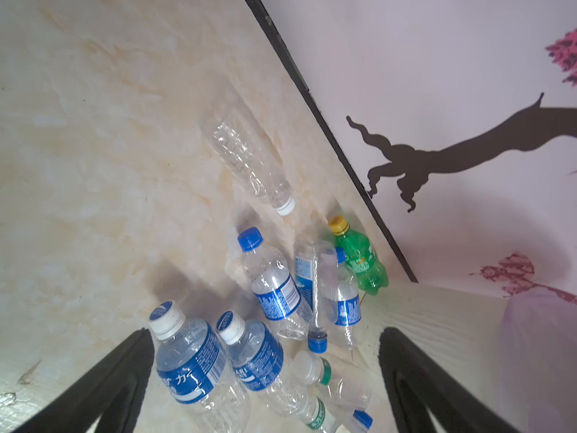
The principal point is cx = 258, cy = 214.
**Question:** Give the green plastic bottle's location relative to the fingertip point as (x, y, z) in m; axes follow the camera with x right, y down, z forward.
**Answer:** (0.174, 0.042, 0.322)

